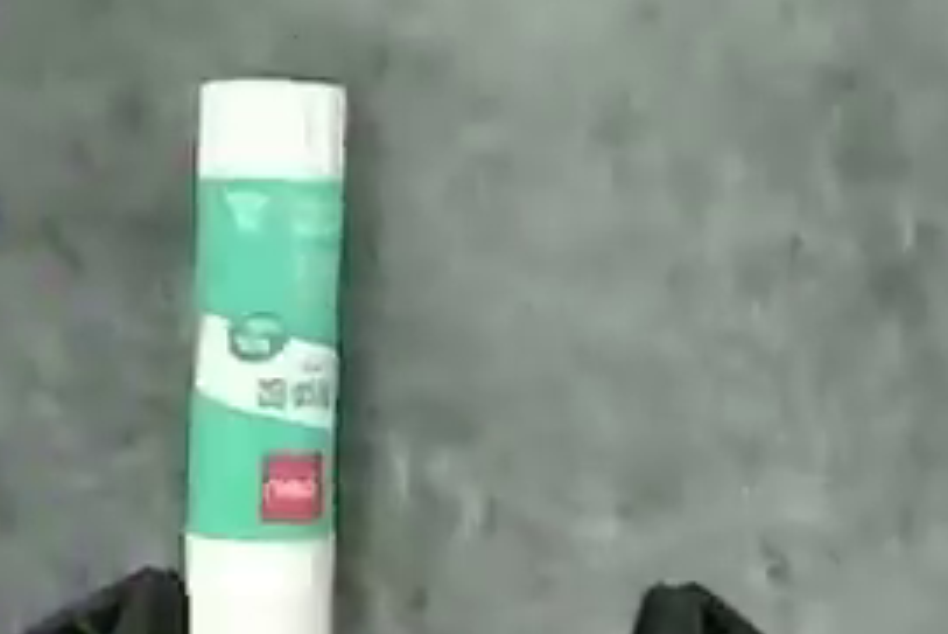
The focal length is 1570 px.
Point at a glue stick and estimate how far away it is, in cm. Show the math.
Position in the image: (271, 134)
Edge pixels: (193, 388), (336, 392)
Span in pixels = sqrt((336 - 193)**2 + (392 - 388)**2) = 143 px
Actual span ~ 1.9 cm
Depth = focal length * actual span / span in pixels = 1570 * 1.9 / 143 = 20.9 cm
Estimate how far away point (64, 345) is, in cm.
22.7
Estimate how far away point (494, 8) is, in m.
0.214
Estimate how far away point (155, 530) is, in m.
0.226
